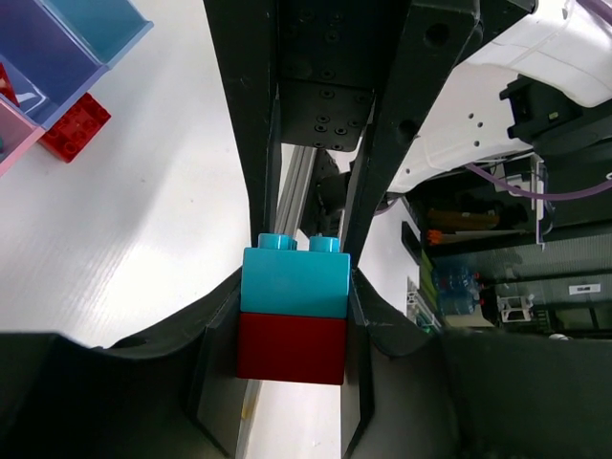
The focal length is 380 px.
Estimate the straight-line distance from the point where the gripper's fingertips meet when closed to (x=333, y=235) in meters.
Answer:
0.516

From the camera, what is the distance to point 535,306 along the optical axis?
443.8 centimetres

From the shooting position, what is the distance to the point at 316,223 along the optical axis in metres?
0.621

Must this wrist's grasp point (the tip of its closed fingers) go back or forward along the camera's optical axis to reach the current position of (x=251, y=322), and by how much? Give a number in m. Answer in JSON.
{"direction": "back", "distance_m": 0.039}

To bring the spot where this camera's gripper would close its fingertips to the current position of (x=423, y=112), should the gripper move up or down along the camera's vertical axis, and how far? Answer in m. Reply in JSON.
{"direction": "up", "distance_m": 0.059}

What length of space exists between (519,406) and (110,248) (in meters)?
0.355

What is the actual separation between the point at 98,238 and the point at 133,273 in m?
0.044

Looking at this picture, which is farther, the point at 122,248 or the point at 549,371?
the point at 122,248

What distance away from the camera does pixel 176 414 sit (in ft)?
0.209

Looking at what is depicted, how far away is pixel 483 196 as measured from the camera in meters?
4.204

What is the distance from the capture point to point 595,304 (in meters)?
4.296

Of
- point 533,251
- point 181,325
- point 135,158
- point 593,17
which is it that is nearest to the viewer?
point 181,325

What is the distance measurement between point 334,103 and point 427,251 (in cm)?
451.6

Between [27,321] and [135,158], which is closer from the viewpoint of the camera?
[27,321]

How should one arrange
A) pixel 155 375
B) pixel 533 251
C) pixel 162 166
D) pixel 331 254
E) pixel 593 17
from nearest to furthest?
pixel 155 375, pixel 331 254, pixel 593 17, pixel 162 166, pixel 533 251

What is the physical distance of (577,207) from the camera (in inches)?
154.46

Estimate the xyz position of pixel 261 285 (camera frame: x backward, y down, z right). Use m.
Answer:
(-0.111, 0.016, -0.013)

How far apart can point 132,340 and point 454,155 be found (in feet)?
1.489

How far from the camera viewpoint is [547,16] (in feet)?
0.752

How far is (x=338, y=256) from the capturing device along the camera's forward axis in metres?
0.112

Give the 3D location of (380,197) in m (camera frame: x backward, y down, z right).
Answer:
(-0.148, -0.014, 0.029)

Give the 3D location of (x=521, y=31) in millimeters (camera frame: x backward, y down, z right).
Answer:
(-230, -125, 134)

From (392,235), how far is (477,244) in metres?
3.784

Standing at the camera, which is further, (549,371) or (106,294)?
(106,294)

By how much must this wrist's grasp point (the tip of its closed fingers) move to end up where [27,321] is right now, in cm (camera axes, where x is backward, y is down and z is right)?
(-11.8, 4.7, -19.5)

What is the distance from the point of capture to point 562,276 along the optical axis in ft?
13.891

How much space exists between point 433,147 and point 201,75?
30.5 centimetres
